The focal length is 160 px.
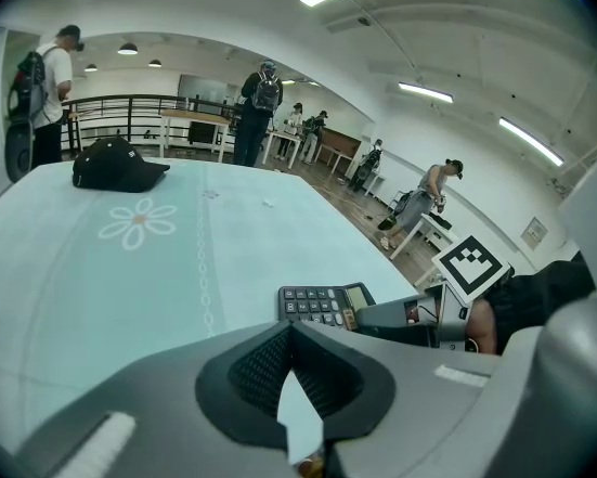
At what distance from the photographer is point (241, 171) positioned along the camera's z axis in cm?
58.6

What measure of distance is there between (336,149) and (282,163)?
288.5 centimetres

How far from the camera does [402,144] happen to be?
3.745 meters

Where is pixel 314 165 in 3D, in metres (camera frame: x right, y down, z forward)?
(0.541, -2.401, 5.074)

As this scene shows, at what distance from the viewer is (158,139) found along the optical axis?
2.266m

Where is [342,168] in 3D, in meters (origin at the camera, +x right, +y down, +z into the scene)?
(1.613, -2.543, 5.581)

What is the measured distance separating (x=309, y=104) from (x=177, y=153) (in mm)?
6366

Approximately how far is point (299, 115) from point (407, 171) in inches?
125.33

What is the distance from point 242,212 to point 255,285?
20.7 cm

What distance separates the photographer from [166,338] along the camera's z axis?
138 mm

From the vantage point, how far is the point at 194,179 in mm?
429

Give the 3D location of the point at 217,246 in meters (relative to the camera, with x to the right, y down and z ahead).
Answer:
(-0.146, 0.013, 0.274)

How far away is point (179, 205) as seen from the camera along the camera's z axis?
321 millimetres

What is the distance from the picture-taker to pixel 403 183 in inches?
156.33

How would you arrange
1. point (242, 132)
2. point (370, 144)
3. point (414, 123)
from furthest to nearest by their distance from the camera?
point (370, 144) → point (414, 123) → point (242, 132)

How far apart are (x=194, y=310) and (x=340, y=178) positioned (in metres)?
5.430

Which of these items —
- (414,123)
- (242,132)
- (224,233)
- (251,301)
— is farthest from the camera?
(414,123)

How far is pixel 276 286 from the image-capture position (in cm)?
25.7

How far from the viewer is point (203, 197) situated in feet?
1.224

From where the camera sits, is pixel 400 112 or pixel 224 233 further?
pixel 400 112

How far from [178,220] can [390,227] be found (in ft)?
9.158

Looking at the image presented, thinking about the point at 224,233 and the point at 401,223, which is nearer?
the point at 224,233

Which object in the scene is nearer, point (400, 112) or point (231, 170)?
point (231, 170)
